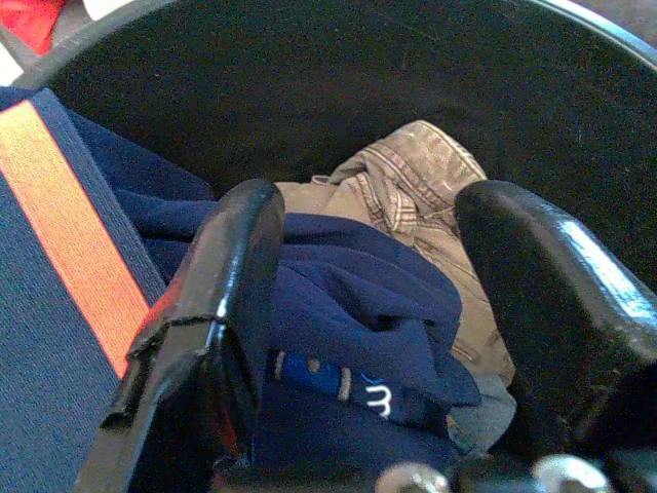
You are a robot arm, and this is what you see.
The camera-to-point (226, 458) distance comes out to 68 mm.
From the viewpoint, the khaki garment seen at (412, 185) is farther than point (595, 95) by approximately 63 mm.
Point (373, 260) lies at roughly 173 mm from the camera.
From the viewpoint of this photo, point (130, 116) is 206 mm away.
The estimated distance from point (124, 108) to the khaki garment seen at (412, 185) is 164 mm.
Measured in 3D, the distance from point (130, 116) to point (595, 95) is 224 mm.
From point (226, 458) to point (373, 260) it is 114 mm.
